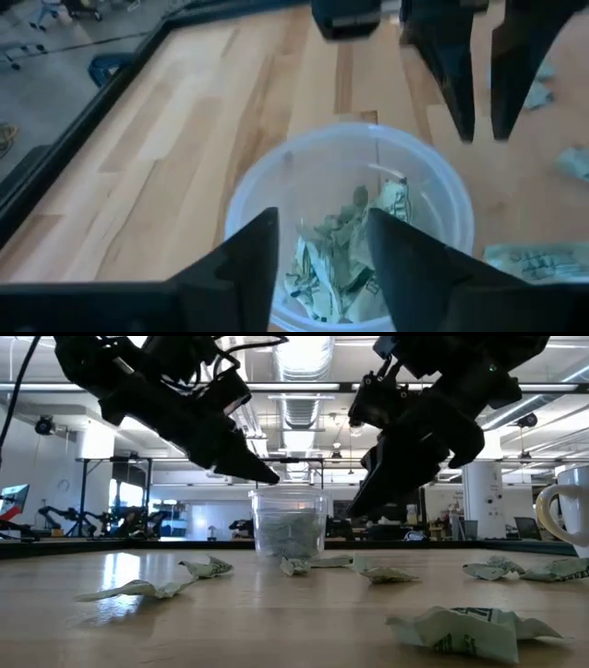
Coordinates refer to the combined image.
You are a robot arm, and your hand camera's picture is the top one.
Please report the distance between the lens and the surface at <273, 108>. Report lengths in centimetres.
About 32.7 centimetres.
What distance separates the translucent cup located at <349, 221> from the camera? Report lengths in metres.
About 0.164 metres.
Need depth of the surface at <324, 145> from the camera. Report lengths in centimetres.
About 16.6 centimetres.
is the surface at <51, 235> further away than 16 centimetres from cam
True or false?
True.
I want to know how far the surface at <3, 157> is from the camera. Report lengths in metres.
About 2.047 metres.
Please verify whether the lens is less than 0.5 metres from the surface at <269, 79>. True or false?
True.
